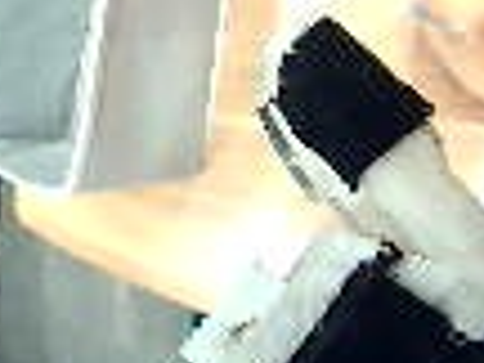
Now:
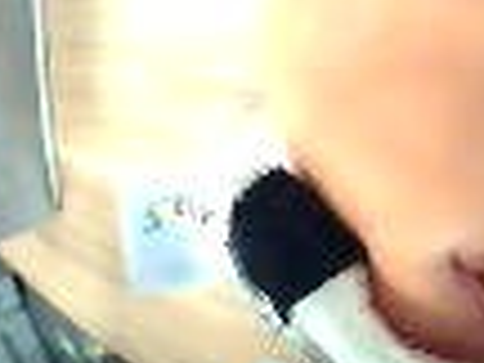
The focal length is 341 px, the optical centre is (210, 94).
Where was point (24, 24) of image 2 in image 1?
[215, 26]
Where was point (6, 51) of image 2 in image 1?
[206, 39]
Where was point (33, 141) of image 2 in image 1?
[204, 106]
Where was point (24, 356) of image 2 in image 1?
out of view
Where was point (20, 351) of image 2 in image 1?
out of view
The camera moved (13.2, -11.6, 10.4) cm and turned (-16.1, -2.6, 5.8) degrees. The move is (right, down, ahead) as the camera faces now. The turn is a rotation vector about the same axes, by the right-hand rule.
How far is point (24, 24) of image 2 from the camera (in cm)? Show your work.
Same point in image 1: (215, 26)
Lens distortion: too large to triangulate
Estimated depth ≈ 20.8 cm
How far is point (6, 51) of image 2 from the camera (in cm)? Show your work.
Same point in image 1: (206, 39)
Lens distortion: too large to triangulate
Estimated depth ≈ 20.0 cm
